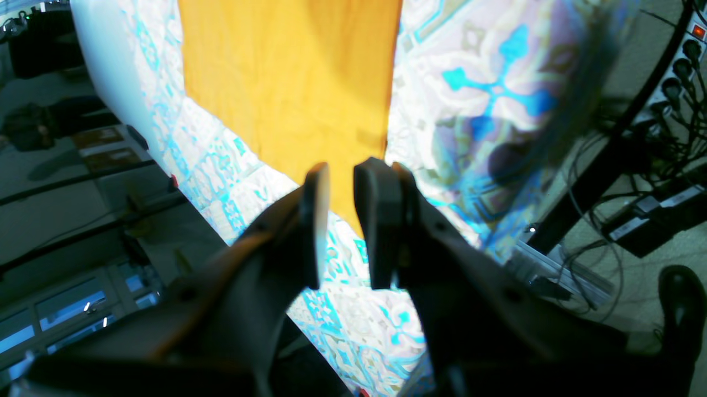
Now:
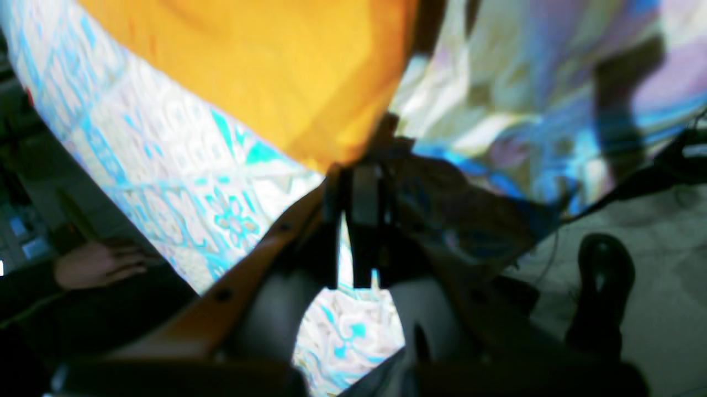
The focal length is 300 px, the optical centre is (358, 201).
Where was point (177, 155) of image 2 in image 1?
hidden
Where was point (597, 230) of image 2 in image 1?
[671, 262]
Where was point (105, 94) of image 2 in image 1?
[244, 178]
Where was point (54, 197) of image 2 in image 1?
[170, 256]
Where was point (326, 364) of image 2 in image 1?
[387, 354]
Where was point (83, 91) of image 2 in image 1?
[227, 177]
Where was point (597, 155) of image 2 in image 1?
[483, 195]
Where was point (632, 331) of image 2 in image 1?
out of view
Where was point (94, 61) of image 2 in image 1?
[240, 161]
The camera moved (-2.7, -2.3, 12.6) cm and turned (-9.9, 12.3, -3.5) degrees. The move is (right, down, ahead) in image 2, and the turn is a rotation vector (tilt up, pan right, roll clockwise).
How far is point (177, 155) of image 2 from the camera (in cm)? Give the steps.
Same point in image 1: hidden, so can't triangulate
Depth ≈ 25.9 cm
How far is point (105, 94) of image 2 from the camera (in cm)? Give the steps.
Same point in image 1: (244, 178)
Lens distortion: small
With the camera's turn undone = (244, 178) rotated by (9.9, -12.3, 3.5) degrees = (160, 108)
Shift in x = 160 - 105 = 55 px
Pixels from centre = 160 - 358 = -198 px
Depth = (focal length · move right - pixels from centre · move ahead) / shift = (300 · (-2.7) - (-198) · 12.6) / 55 = (-810 - (-2494.8)) / 55 = 1684.8 / 55 = 30.6 cm
